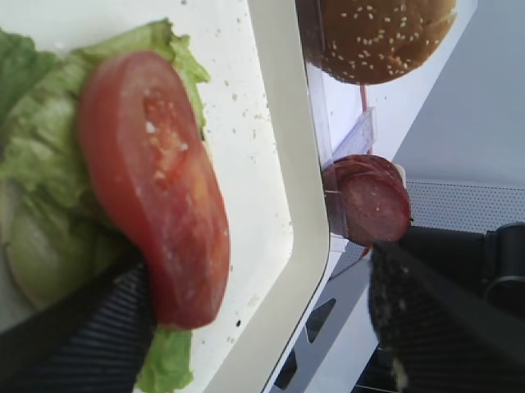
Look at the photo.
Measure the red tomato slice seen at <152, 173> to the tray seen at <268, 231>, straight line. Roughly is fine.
15 cm

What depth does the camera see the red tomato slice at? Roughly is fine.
11 cm

